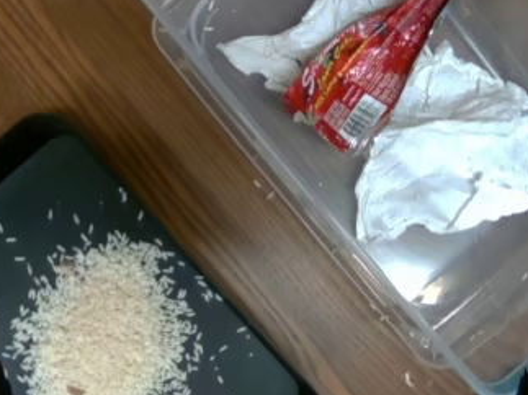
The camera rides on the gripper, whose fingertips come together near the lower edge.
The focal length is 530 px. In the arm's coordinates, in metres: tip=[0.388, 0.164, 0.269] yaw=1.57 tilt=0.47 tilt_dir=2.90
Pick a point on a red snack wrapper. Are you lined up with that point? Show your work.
Red snack wrapper: at (345, 92)
Spot straight below the gripper: (214, 248)
Offset right in the image: about 0.083 m
Offset up in the image: about 0.105 m
Image right, in the arm's axes = (cos(yaw), sin(yaw)) = (cos(1.57), sin(1.57)) = (0.001, 1.000)
Image up, in the arm's axes = (-sin(yaw), cos(yaw)) = (-1.000, 0.001)
Move = offset right * image right + offset up * image up = 0.083 * (0.001, 1.000) + 0.105 * (-1.000, 0.001) = (-0.105, 0.083) m
Goal = tip + move = (0.388, 0.164) + (-0.105, 0.083) = (0.283, 0.247) m
Distance to move = sqrt((-0.105)^2 + 0.083^2) = 0.134 m
Lined up (within 0.02 m)? 0.134 >= 0.02, so no
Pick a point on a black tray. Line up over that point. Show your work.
Black tray: at (36, 191)
Spot straight below the gripper: (214, 248)
Offset right in the image: about -0.118 m
Offset up in the image: about 0.037 m
Image right, in the arm's axes = (cos(yaw), sin(yaw)) = (cos(1.57), sin(1.57)) = (0.001, 1.000)
Image up, in the arm's axes = (-sin(yaw), cos(yaw)) = (-1.000, 0.001)
Move = offset right * image right + offset up * image up = -0.118 * (0.001, 1.000) + 0.037 * (-1.000, 0.001) = (-0.037, -0.118) m
Goal = tip + move = (0.388, 0.164) + (-0.037, -0.118) = (0.351, 0.046) m
Distance to move = sqrt((-0.037)^2 + (-0.118)^2) = 0.124 m
Already lined up (within 0.02 m)? 0.124 >= 0.02, so no
